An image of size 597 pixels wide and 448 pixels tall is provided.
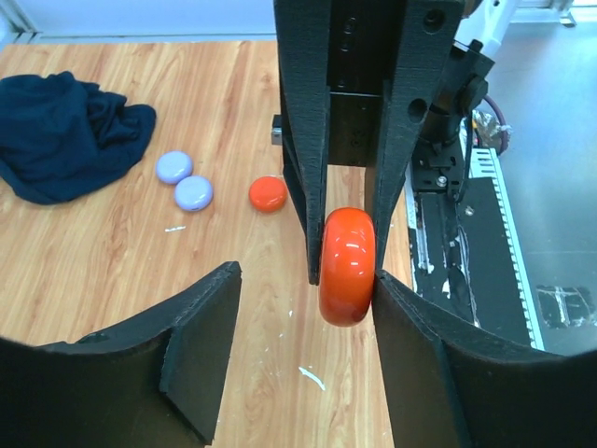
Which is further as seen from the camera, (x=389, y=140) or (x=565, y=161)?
(x=565, y=161)

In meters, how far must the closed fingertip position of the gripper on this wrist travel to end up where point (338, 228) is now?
0.024

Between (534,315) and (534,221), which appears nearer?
(534,315)

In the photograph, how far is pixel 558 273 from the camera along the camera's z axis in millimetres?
412

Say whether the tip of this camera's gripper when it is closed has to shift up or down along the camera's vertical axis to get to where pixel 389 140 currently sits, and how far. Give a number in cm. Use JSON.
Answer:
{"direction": "up", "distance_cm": 5.5}

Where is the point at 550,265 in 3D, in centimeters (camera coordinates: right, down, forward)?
(28.5, 4.4, 41.6)

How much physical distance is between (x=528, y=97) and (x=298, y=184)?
0.515 meters

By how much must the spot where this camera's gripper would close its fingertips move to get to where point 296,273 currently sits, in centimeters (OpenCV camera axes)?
(-0.9, 3.6, 28.1)

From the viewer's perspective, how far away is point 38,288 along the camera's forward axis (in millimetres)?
438

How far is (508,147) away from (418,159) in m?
0.133

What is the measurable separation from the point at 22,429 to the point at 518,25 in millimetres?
799

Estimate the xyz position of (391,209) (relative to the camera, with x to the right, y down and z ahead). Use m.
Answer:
(0.039, -0.008, 0.162)

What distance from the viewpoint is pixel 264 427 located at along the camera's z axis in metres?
0.356

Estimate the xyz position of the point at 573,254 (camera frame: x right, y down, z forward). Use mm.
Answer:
(315, 32, 422)

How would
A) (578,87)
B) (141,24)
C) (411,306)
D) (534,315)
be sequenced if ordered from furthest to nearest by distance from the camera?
(141,24) → (578,87) → (534,315) → (411,306)

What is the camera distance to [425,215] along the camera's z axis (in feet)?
1.506

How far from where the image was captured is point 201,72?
607 mm

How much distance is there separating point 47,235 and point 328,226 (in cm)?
47.7

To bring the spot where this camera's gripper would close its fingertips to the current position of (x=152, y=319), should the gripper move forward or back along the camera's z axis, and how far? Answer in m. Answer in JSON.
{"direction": "back", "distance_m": 0.064}

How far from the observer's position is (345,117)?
18.6 centimetres

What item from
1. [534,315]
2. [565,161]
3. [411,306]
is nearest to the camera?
[411,306]

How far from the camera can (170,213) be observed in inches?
18.85

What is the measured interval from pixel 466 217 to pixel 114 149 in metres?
0.471

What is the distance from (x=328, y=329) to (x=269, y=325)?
6.6 centimetres

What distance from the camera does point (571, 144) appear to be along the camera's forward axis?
497mm

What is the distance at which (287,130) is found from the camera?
7.34 inches
